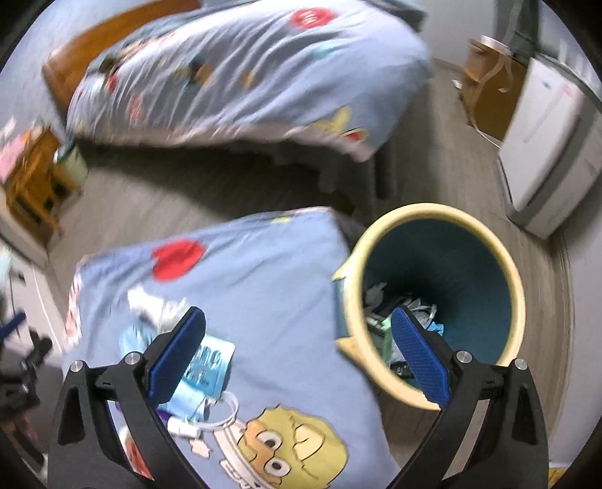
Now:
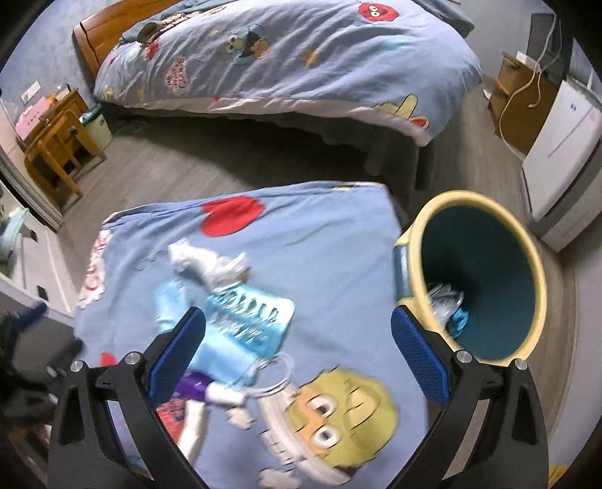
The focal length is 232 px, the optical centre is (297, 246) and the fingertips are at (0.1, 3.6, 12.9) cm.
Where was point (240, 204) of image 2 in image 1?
[184, 247]
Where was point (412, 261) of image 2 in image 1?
[349, 298]
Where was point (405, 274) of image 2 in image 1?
[343, 311]
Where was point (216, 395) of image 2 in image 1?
[177, 428]
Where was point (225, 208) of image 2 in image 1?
[172, 252]
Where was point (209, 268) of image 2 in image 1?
[157, 315]
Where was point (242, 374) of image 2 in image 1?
[194, 410]
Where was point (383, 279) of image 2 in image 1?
[322, 315]
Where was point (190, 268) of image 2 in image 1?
[143, 315]
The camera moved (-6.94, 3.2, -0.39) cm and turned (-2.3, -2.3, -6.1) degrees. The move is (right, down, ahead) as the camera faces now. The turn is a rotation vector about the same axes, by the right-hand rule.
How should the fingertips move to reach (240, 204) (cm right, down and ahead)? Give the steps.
In image 1: (184, 247)
Lens distortion: too large to triangulate
Estimated depth ≈ 31.4 cm
Right of the camera ≈ -8.0 cm
Down from the camera ≈ -5.8 cm
Offset = (right, down, depth) - fingertips = (-8.0, -5.8, 31.4) - (0.1, 3.6, 12.9) = (-8.1, -9.4, 18.5) cm
Between the fingers? no
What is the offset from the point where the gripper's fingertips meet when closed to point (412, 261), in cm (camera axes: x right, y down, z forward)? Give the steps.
In image 1: (349, 298)
Lens distortion: too large to triangulate
Estimated depth ≈ 23.2 cm
Right of the camera ≈ 12.5 cm
Down from the camera ≈ 1.7 cm
Offset = (right, down, depth) - fingertips = (12.5, 1.7, 23.2) - (0.1, 3.6, 12.9) = (12.4, -1.9, 10.3) cm
Between the fingers? no
